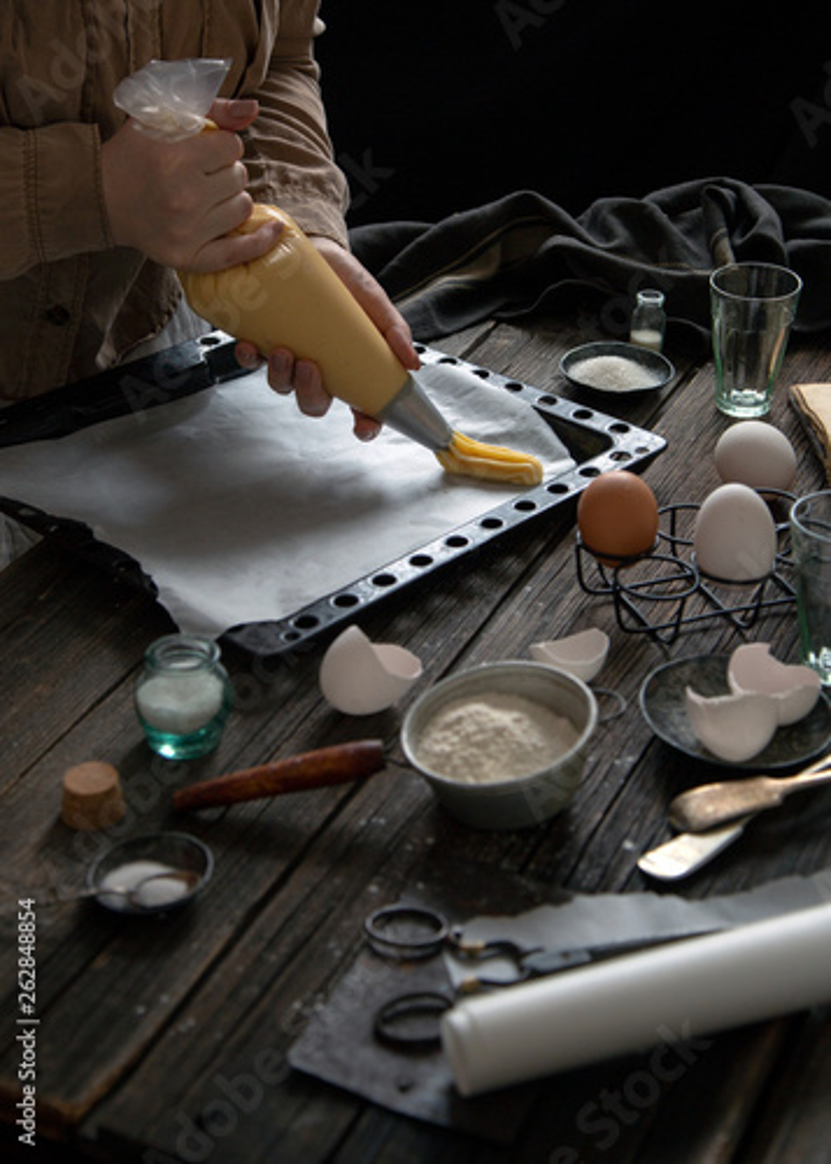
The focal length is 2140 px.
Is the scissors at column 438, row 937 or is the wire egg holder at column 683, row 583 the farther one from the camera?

the wire egg holder

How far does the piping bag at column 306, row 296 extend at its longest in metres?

0.34 m

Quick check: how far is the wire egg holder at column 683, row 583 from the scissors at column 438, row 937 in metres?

0.35 m

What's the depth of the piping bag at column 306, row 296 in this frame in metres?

1.31 m

